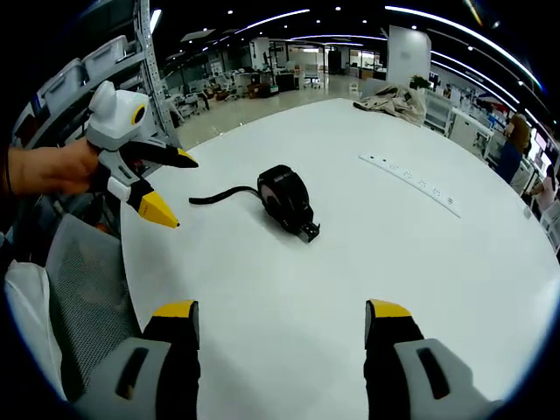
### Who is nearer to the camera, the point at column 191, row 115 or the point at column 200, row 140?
The point at column 200, row 140

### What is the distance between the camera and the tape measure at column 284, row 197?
Approximately 0.243 m

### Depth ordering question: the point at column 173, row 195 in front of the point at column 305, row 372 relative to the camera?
No

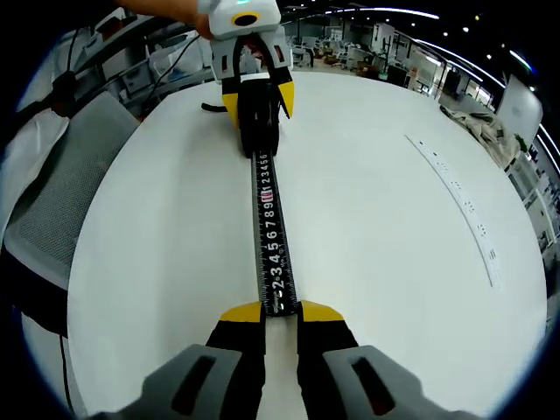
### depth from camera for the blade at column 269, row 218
Approximately 0.154 m

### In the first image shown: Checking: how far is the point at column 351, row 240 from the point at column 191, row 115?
Approximately 5.003 m

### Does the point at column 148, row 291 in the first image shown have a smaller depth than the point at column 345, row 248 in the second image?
No

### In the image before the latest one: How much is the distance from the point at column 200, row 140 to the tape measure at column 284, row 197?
Approximately 2.826 m

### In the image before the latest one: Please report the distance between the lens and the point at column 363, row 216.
Approximately 0.296 m

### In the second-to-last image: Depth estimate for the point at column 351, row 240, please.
Approximately 0.267 m

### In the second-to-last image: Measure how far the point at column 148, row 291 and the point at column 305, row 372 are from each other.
Approximately 0.263 m

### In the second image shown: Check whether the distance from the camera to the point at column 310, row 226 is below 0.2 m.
Yes

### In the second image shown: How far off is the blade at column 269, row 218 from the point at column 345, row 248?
Approximately 0.069 m

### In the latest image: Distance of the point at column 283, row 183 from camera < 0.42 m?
Yes

